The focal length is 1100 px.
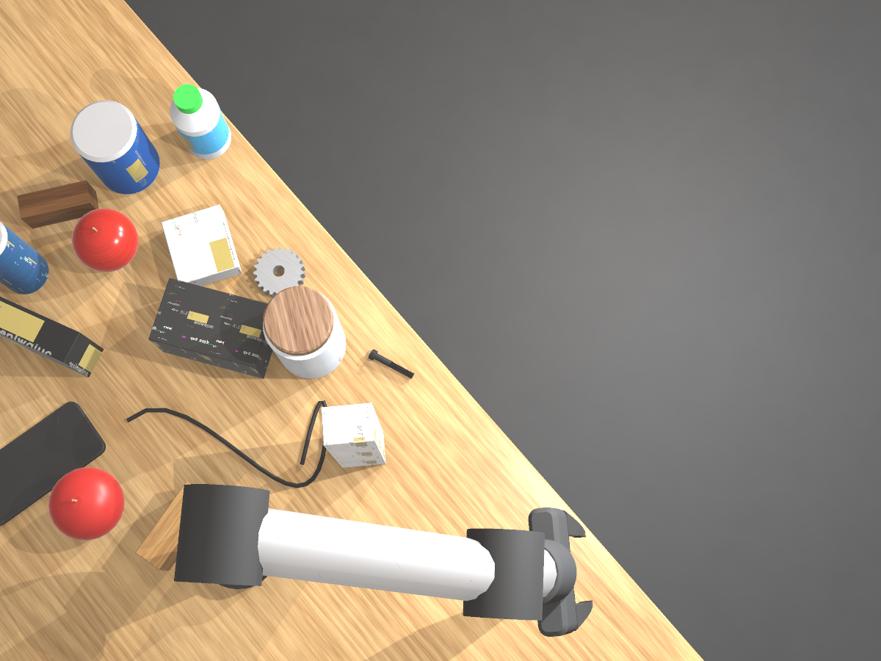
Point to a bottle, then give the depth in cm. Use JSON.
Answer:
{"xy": [200, 122], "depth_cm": 124.7}

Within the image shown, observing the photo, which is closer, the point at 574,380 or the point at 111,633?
the point at 111,633

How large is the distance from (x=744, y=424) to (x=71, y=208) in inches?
49.09

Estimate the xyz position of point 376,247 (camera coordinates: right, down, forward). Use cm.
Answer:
(-12.1, -15.5, 207.3)

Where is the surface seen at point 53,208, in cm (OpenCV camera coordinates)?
(-44.9, -14.2, 128.0)

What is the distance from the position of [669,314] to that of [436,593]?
4.411 feet

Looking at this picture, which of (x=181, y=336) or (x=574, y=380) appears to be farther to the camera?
(x=574, y=380)

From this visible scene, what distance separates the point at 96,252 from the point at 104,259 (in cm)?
1.2

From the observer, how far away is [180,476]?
1245mm

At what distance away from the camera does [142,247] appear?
4.289 feet

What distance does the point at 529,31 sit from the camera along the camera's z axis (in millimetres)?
2173

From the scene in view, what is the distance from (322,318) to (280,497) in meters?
0.225

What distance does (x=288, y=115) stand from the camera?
2.135 meters

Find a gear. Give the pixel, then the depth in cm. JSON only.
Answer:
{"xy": [274, 264], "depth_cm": 128.5}

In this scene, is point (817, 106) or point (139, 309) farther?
point (817, 106)

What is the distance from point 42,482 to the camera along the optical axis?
1236mm

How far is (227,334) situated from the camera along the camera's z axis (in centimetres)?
121.3

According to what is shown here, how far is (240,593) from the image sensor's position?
121.5 cm

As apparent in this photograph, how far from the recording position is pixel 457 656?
119.8cm
